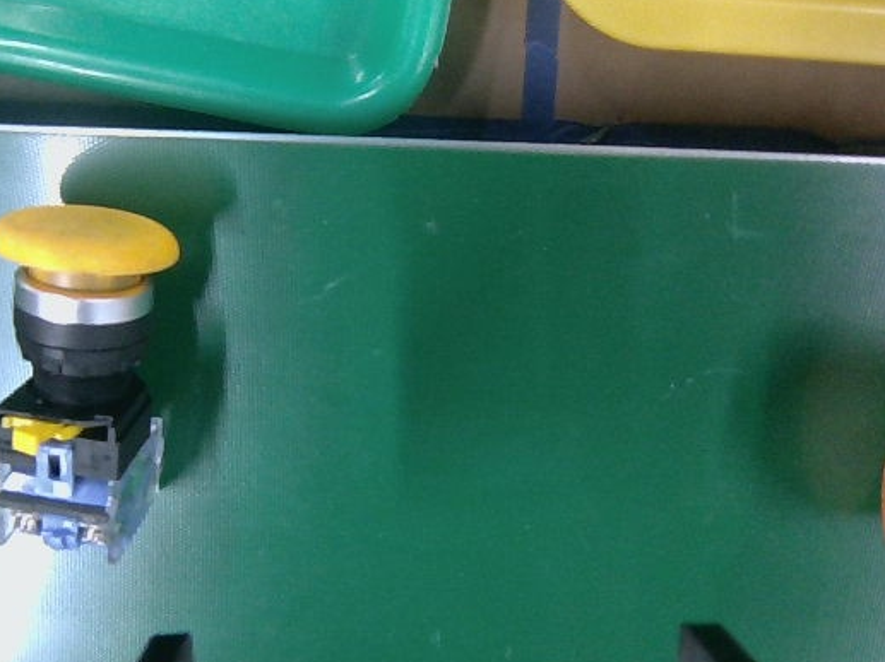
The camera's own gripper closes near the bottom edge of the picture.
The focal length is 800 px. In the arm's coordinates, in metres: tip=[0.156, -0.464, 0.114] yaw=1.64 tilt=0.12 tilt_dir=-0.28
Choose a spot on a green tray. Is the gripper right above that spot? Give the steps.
Green tray: at (302, 38)
Where the gripper would land: (424, 537)
Offset right in the picture: about -0.035 m
Offset up in the picture: about 0.133 m
Picture right, in the arm's axes = (cos(yaw), sin(yaw)) = (cos(1.64), sin(1.64)) = (-0.069, 0.998)
Picture up, in the arm's axes = (-sin(yaw), cos(yaw)) = (-0.998, -0.069)
Move = offset right * picture right + offset up * picture up = -0.035 * (-0.069, 0.998) + 0.133 * (-0.998, -0.069) = (-0.130, -0.044) m
Target = tip + move = (0.156, -0.464) + (-0.130, -0.044) = (0.026, -0.508) m
Length of the move = sqrt((-0.130)^2 + (-0.044)^2) = 0.137 m
Lined up (within 0.02 m)? 0.137 >= 0.02, so no
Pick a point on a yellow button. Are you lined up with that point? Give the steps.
Yellow button: at (96, 240)
Where the gripper would land: (424, 537)
Offset right in the picture: about -0.069 m
Offset up in the picture: about 0.081 m
Picture right, in the arm's axes = (cos(yaw), sin(yaw)) = (cos(1.64), sin(1.64)) = (-0.069, 0.998)
Picture up, in the arm's axes = (-sin(yaw), cos(yaw)) = (-0.998, -0.069)
Move = offset right * picture right + offset up * picture up = -0.069 * (-0.069, 0.998) + 0.081 * (-0.998, -0.069) = (-0.076, -0.074) m
Target = tip + move = (0.156, -0.464) + (-0.076, -0.074) = (0.080, -0.538) m
Length of the move = sqrt((-0.076)^2 + (-0.074)^2) = 0.106 m
Lined up (within 0.02 m)? 0.106 >= 0.02, so no
